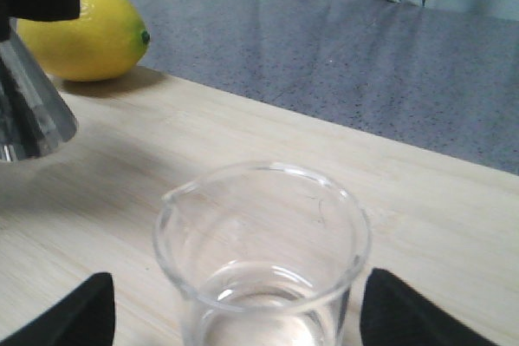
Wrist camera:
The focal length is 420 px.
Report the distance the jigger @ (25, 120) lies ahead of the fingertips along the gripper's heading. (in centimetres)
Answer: 8.0 cm.
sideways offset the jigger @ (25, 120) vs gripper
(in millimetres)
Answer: Left by 91 mm.
